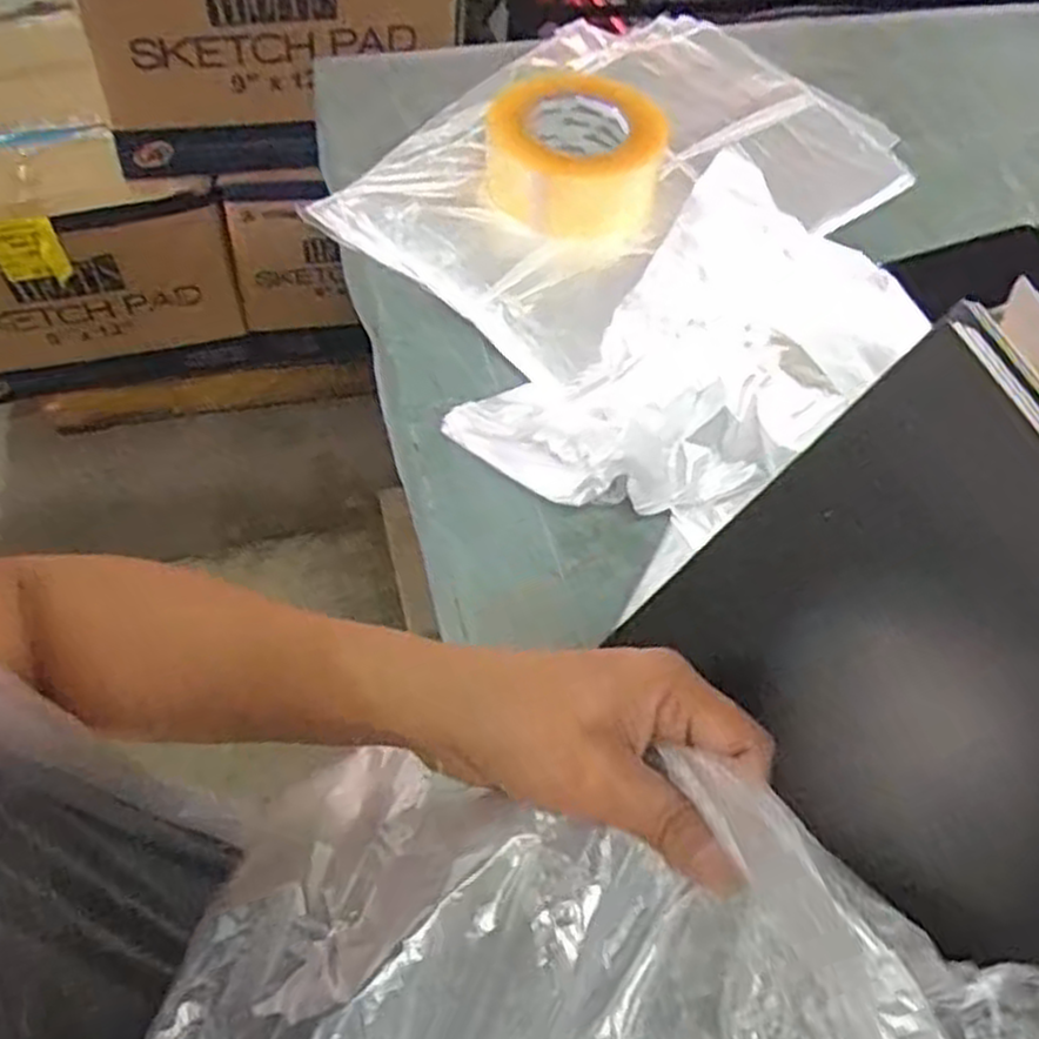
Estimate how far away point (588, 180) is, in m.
0.650
